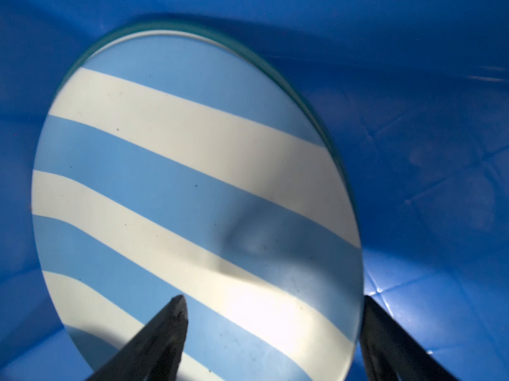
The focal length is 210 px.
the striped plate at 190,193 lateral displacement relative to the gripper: Left 38 millimetres
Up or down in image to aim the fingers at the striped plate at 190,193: Up
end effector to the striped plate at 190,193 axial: 28 millimetres
